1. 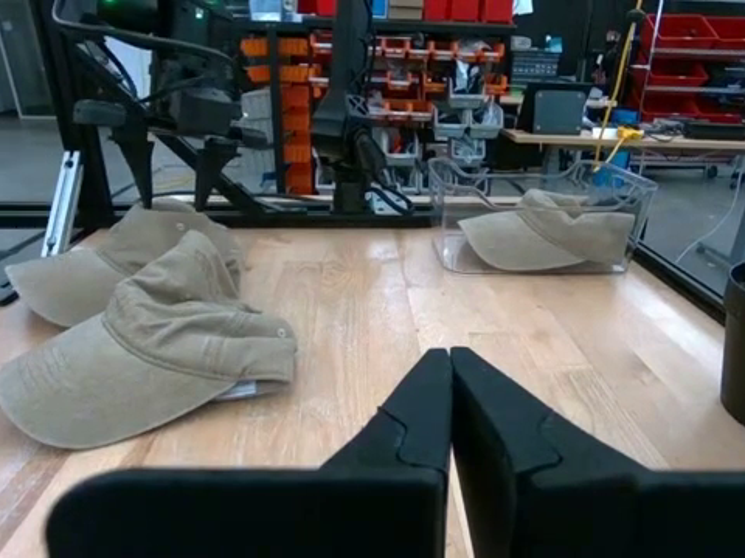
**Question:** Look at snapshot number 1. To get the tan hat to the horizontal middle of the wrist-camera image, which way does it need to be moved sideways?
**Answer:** right

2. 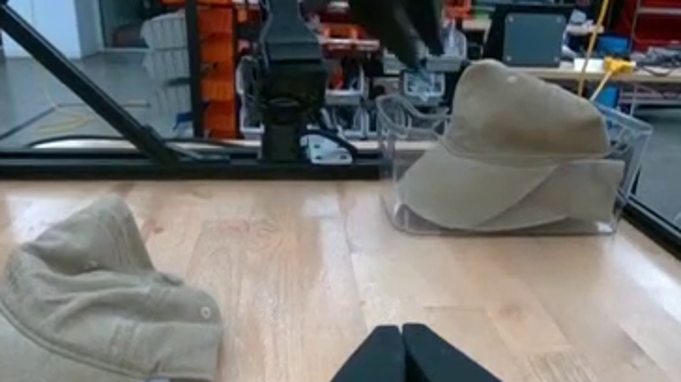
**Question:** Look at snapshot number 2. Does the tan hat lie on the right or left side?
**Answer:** right

